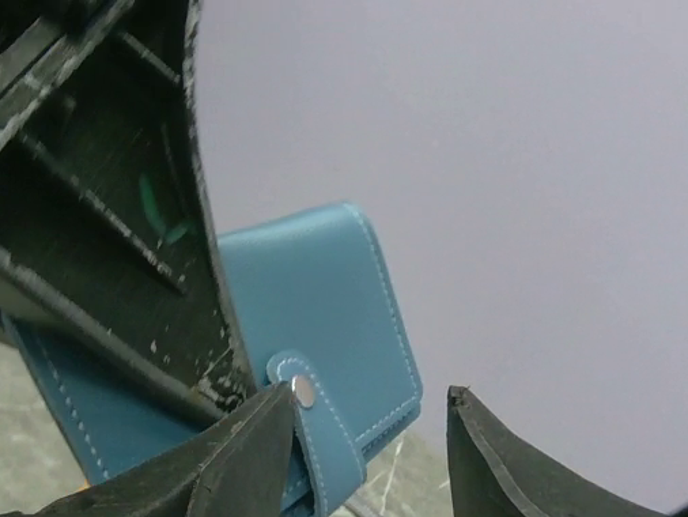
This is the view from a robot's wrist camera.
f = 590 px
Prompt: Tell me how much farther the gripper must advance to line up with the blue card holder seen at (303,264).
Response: 40mm ahead.

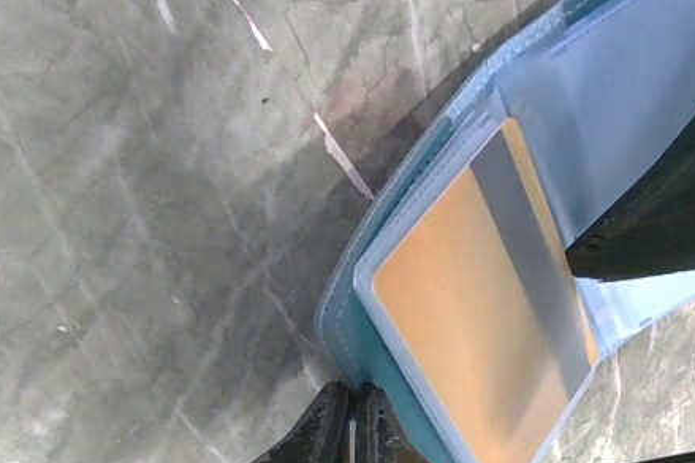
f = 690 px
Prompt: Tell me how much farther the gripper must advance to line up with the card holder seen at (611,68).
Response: 78mm ahead.

